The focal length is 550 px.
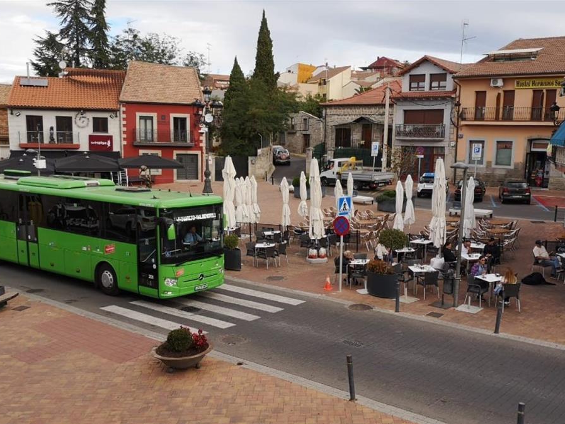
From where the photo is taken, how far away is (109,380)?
9683 mm

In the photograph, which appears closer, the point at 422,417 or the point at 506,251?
the point at 422,417

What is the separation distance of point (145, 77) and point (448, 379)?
39.4 m

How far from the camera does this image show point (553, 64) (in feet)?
127

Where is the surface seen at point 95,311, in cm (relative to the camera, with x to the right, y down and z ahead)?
(-459, 245, 1372)

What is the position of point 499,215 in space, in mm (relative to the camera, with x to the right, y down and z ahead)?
(11569, 167, 28754)

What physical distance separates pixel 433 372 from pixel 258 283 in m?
7.49

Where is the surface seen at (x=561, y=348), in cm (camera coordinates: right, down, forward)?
(576, 281, 1105)

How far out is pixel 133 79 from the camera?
43.5 m

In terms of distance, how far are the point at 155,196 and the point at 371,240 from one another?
10.2 m

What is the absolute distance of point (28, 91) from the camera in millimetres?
42063

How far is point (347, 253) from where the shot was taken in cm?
1647

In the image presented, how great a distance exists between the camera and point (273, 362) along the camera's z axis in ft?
34.1

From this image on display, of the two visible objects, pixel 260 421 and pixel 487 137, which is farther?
pixel 487 137

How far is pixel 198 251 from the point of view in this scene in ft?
45.8

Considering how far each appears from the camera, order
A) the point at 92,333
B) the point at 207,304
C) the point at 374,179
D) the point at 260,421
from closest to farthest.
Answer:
the point at 260,421, the point at 92,333, the point at 207,304, the point at 374,179

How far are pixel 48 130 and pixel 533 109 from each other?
3588cm

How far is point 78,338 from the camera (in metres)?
11.8

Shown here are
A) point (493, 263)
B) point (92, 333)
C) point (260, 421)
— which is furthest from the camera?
point (493, 263)

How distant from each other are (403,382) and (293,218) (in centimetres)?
1877

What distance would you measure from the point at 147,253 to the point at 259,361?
4538 millimetres

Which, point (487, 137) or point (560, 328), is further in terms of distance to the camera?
point (487, 137)

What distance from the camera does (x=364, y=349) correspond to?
36.2 feet
